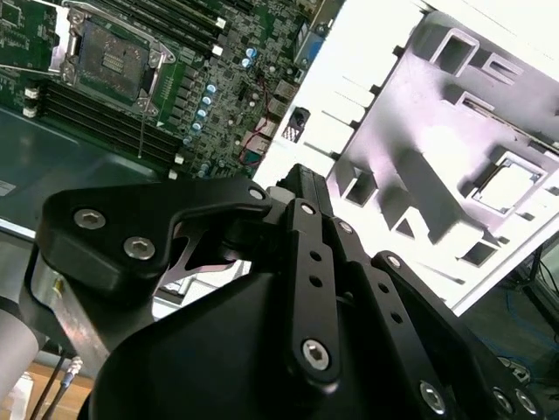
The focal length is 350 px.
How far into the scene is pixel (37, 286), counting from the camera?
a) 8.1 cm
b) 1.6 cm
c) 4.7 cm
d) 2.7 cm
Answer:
a
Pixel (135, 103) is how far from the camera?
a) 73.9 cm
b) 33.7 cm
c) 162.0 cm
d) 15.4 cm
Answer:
b
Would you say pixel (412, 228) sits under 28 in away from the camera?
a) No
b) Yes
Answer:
b
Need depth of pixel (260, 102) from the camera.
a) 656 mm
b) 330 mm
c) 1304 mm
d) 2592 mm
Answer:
b
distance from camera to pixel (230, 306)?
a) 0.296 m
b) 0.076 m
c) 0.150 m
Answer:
b
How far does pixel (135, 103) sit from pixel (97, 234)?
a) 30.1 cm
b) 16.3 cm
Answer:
a
